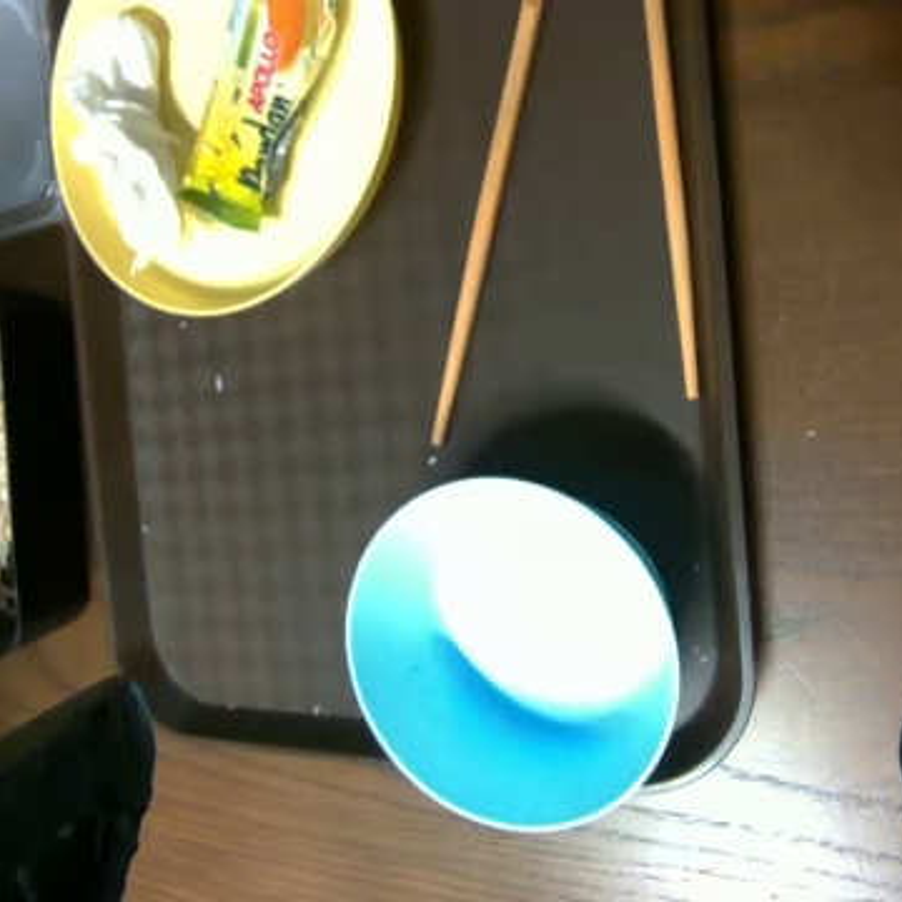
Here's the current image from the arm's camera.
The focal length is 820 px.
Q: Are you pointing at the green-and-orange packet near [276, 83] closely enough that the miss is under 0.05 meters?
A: no
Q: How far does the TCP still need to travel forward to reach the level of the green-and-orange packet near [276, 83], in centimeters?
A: 29.6 centimeters
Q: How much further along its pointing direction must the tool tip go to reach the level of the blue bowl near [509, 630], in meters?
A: 0.184 meters
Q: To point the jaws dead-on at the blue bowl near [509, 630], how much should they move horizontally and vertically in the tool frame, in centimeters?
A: 0.2 centimeters to the left and 12.3 centimeters down
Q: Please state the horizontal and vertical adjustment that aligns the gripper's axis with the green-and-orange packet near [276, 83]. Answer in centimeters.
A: 9.9 centimeters to the left and 6.9 centimeters up
